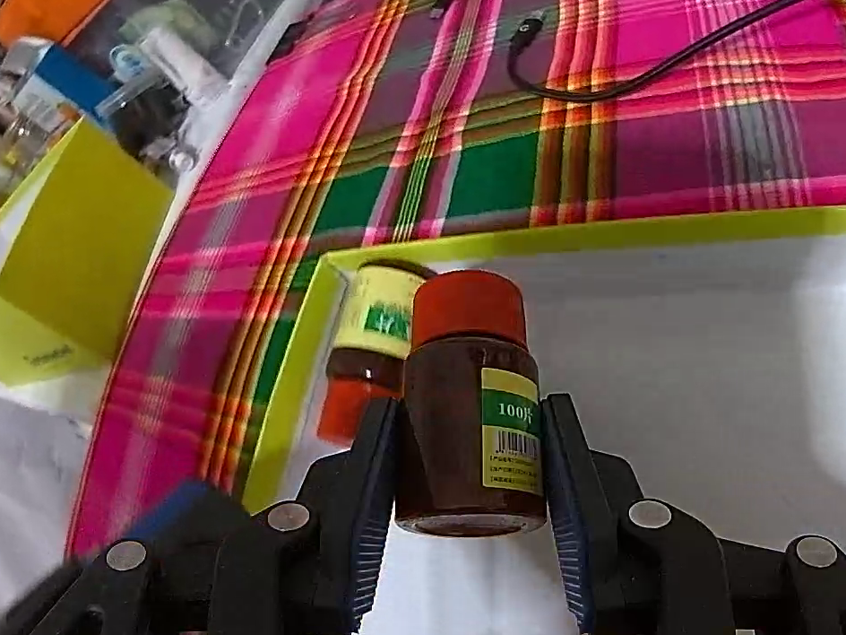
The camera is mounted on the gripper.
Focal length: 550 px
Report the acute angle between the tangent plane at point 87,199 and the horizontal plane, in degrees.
89
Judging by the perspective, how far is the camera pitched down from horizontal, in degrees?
47
